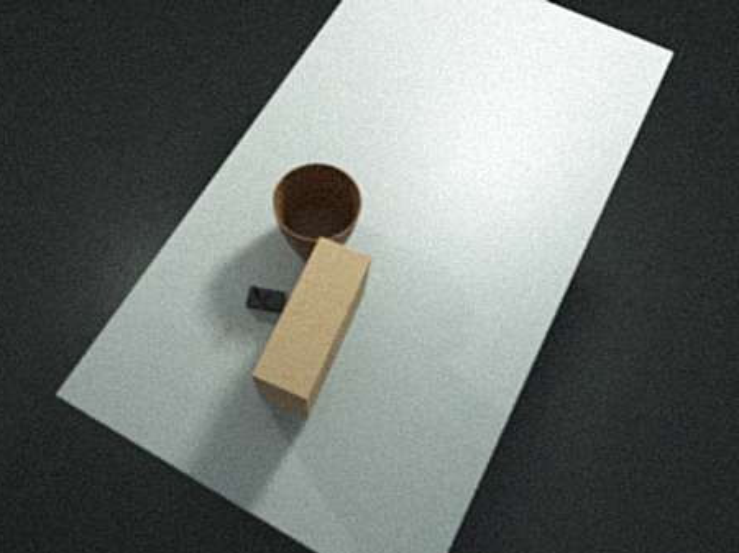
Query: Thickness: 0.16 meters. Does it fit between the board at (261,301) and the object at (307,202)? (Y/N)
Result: N
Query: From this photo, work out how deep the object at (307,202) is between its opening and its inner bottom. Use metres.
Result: approximately 0.11 meters
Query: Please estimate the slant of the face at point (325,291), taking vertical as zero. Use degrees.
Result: approximately 90°
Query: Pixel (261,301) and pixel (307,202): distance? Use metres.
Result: approximately 0.21 meters
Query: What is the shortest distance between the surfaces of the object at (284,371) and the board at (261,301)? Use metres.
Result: approximately 0.03 meters
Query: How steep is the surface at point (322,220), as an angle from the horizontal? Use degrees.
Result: approximately 0°
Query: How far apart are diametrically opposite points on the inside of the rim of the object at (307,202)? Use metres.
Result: approximately 0.15 meters
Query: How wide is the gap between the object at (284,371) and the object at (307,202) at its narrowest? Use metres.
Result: approximately 0.01 meters
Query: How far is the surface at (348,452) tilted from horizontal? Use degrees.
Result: approximately 0°
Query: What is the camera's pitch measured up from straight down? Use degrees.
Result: approximately 25°
